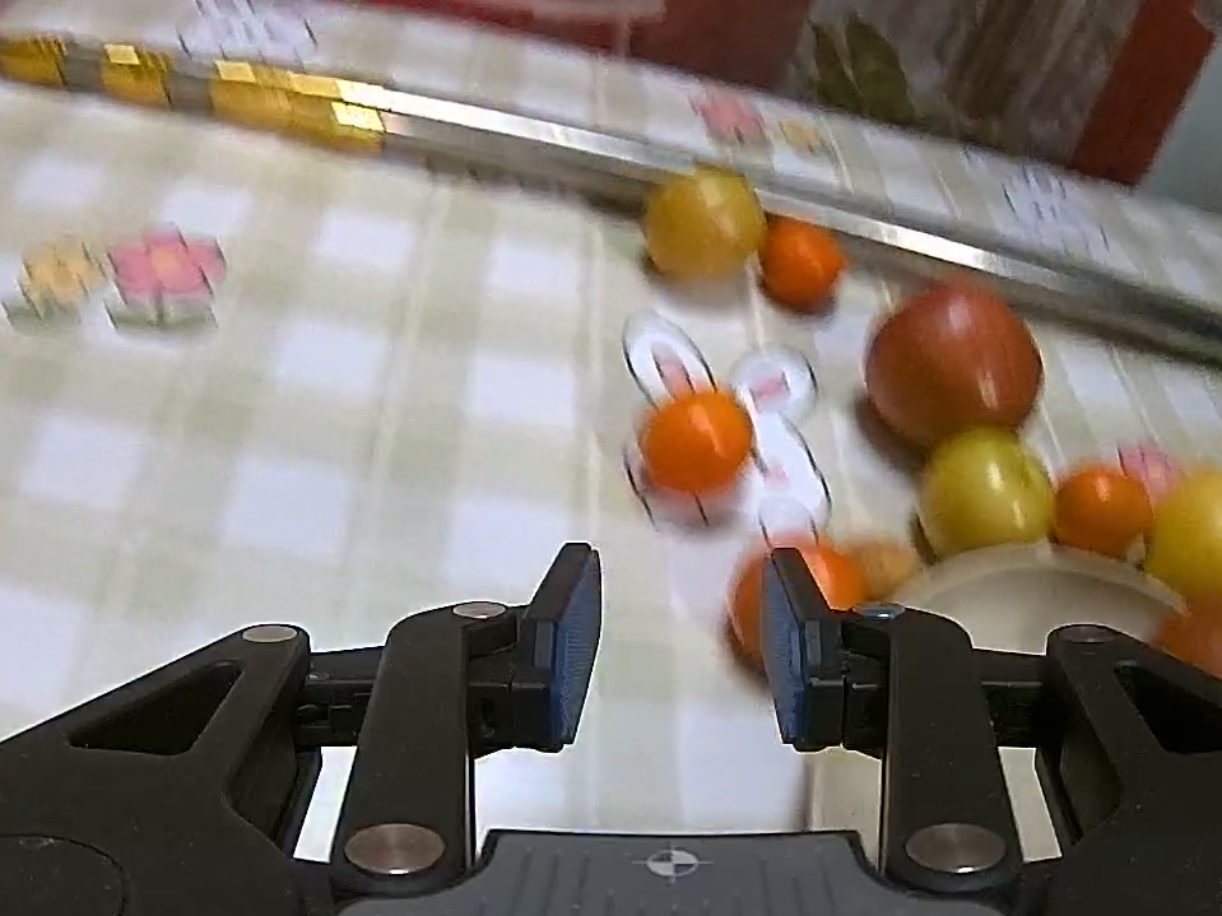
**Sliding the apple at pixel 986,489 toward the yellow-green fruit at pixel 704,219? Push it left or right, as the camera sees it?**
left

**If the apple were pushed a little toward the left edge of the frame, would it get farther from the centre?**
no

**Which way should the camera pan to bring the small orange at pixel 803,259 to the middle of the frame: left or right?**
right

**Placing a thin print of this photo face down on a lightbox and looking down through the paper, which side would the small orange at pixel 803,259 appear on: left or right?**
left

